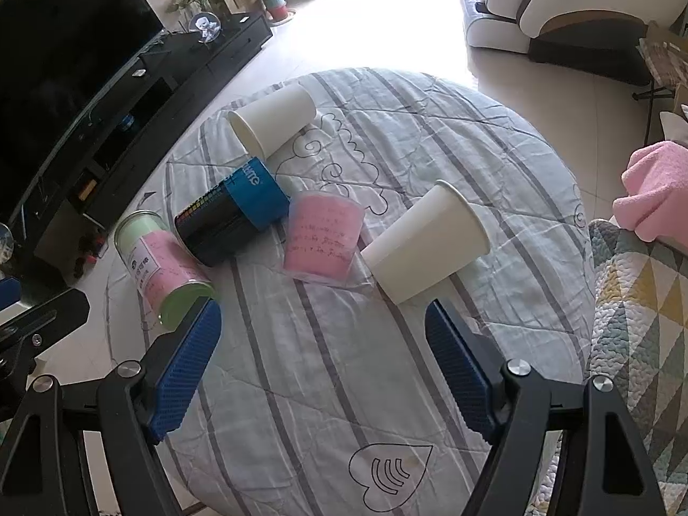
width check, the white paper cup located at 440,234 vs 13 cm: is it wider
Yes or no? Answer: no
Give an estimate of the distance between the striped grey quilted cloth located at 322,429 and the pink cup located at 325,224. In centimeters, please. Roughly is fine. Reply in plain English. Answer: Close to 17 cm.
The length of the white paper cup located at 440,234 is what? In centimeters, please. Roughly is fine. Reply in plain English. Answer: Somewhere around 9 cm.
For this image, determine the depth of the pink cup located at 325,224. In centimeters, please. Roughly is fine. Reply in plain English. Answer: Roughly 26 cm from the viewpoint.
